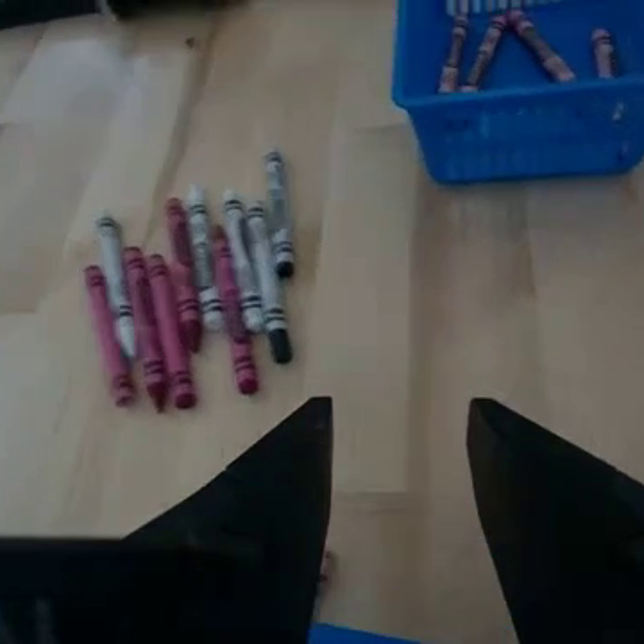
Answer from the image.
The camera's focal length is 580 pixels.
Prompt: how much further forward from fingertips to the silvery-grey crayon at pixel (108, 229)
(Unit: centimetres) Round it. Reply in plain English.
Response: The remaining forward travel before the fingers are even with the silvery-grey crayon at pixel (108, 229) is 19 cm.

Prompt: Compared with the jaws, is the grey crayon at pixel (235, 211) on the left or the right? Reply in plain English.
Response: The grey crayon at pixel (235, 211) lies to the gripper's left.

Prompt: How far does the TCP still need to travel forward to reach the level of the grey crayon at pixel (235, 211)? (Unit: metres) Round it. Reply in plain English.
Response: The remaining forward travel before the fingers are even with the grey crayon at pixel (235, 211) is 0.18 m.

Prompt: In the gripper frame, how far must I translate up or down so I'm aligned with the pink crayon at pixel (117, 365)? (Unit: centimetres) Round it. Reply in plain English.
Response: The up/down move of the end effector in its own frame that lines it up with the pink crayon at pixel (117, 365) is 4 cm down.

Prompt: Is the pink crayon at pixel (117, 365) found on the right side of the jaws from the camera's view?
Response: No

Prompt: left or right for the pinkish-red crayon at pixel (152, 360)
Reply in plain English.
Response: To reach the pinkish-red crayon at pixel (152, 360), the hand has to go left.

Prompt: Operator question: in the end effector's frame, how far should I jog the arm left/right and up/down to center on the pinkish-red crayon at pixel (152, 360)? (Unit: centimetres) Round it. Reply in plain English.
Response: In gripper coordinates, pointing the fingers straight at the pinkish-red crayon at pixel (152, 360) calls for a shift of 9 cm to the left and 4 cm down.

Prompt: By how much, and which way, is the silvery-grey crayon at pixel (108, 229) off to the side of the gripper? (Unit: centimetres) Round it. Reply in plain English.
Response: The lateral move that lines the hand up with the silvery-grey crayon at pixel (108, 229) is 13 cm to the left.

